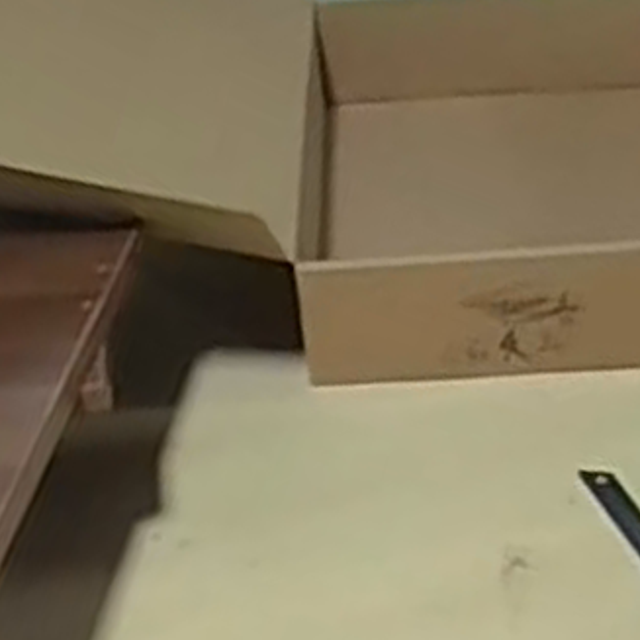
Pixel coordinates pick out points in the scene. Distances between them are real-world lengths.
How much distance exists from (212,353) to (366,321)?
112mm

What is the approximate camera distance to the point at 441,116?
1.100m

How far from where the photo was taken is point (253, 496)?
798mm

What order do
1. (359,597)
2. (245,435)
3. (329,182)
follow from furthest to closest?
(329,182) → (245,435) → (359,597)

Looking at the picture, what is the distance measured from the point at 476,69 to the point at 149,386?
39.8cm

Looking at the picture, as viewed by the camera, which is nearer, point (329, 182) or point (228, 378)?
point (228, 378)

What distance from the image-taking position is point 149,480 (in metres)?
0.821

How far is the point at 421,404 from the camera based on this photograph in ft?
2.794

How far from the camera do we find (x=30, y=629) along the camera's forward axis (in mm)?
723

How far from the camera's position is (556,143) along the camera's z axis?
3.395 feet

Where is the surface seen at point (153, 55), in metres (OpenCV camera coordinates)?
(-0.106, -0.167, 0.967)

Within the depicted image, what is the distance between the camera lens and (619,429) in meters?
0.812

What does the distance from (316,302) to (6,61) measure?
0.256 m

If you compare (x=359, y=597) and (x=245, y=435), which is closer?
(x=359, y=597)

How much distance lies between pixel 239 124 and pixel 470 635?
38.2 cm

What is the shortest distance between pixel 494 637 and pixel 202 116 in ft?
1.306

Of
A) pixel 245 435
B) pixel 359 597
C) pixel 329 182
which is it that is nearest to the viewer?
pixel 359 597

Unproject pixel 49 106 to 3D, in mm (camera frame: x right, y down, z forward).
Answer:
(-162, -127, 909)

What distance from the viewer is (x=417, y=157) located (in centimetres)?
104.9

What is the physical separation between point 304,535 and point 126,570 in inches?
3.73

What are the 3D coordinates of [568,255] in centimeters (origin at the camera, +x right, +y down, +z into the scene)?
(14.1, -3.6, 84.2)

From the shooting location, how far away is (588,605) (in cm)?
70.2
